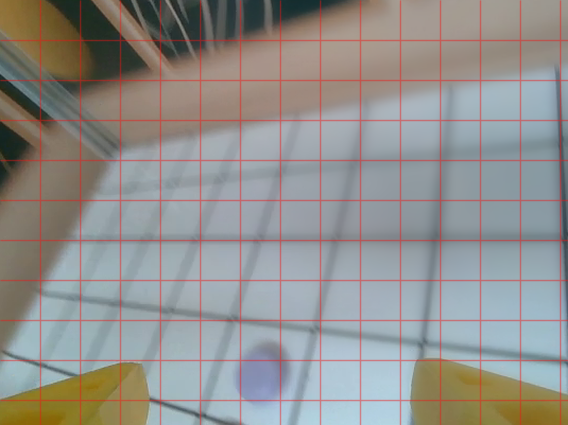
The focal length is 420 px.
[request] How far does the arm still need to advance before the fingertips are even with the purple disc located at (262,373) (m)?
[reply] 0.212 meters
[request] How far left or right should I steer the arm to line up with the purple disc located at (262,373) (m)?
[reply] left by 0.009 meters
